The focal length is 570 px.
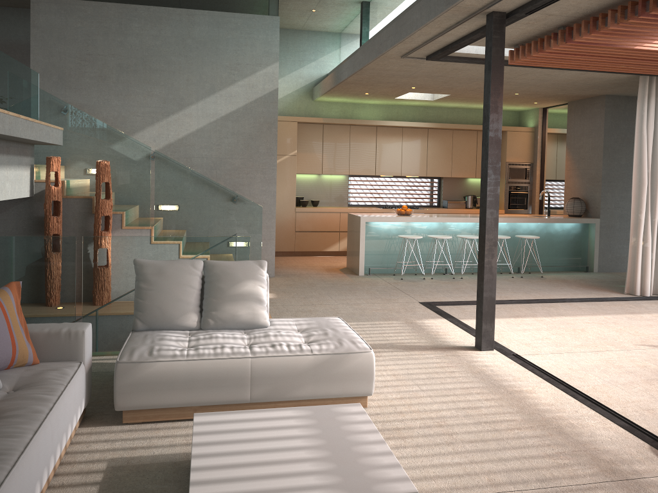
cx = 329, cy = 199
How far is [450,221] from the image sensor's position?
8.89 meters

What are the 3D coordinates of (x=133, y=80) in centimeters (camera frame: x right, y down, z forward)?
(-269, -163, 782)

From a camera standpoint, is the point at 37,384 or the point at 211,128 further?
the point at 211,128

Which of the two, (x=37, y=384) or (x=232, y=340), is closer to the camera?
(x=37, y=384)

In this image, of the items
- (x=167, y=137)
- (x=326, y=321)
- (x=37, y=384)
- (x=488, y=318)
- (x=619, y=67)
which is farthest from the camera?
(x=167, y=137)

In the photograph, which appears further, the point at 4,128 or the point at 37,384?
the point at 4,128

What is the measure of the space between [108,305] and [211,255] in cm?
90

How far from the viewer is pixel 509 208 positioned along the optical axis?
11.3m

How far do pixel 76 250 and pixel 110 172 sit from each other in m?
0.96

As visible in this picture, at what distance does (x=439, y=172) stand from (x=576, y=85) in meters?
3.35

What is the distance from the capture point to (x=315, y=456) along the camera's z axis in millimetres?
2547

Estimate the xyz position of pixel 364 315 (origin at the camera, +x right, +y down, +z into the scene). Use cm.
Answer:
(39, 127, 616)

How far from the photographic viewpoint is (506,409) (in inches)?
147

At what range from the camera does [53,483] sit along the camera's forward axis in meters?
2.73

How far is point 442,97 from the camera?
1018cm

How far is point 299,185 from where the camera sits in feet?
36.3

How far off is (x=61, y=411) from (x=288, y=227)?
771 centimetres

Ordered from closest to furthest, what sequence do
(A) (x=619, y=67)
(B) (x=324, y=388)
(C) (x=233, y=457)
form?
(C) (x=233, y=457), (B) (x=324, y=388), (A) (x=619, y=67)

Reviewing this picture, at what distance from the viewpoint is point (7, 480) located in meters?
2.05

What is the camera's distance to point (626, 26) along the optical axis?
15.1 feet

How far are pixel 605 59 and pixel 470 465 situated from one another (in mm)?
4542

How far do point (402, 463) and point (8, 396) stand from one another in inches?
79.1

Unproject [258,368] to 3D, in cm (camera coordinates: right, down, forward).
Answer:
(-43, 103, 347)
